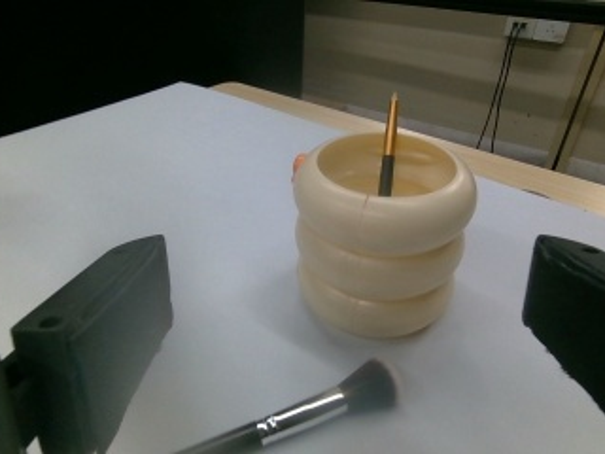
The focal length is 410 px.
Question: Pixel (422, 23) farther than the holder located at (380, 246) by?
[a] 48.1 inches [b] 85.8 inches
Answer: [a] 48.1 inches

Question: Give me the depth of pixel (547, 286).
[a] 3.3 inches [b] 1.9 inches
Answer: [a] 3.3 inches

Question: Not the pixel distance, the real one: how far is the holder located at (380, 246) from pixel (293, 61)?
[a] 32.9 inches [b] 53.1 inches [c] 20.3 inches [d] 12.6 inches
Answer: [b] 53.1 inches

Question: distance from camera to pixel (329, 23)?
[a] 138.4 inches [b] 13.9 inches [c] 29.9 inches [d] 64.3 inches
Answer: [d] 64.3 inches

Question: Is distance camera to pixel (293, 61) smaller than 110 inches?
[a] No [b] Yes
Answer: [b] Yes

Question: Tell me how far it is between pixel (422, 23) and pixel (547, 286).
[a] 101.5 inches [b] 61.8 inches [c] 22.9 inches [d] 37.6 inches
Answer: [b] 61.8 inches

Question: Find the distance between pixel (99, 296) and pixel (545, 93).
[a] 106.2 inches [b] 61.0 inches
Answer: [b] 61.0 inches

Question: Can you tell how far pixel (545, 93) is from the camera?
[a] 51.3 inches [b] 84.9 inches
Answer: [a] 51.3 inches

